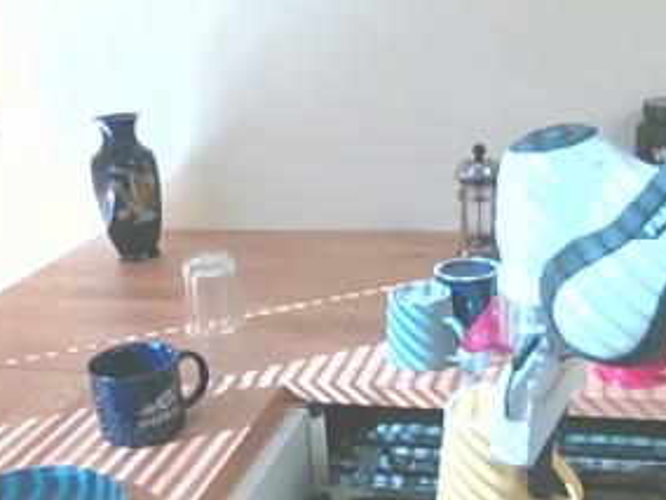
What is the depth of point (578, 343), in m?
0.641
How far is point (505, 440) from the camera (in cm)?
76.8
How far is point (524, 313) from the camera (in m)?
0.763
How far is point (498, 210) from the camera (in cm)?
74.1
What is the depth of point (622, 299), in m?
0.608
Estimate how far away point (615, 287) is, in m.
0.607
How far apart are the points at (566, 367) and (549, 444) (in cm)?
8.0
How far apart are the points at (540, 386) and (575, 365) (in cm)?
9.5
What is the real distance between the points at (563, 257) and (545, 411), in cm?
19.0
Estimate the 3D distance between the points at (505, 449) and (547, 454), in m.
0.106
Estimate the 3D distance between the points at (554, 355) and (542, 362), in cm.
1.8
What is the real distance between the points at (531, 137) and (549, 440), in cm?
28.2
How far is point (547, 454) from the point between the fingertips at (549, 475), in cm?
4.5
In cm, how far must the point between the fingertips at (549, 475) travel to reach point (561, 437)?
4.8
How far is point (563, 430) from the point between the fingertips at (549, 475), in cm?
5.5
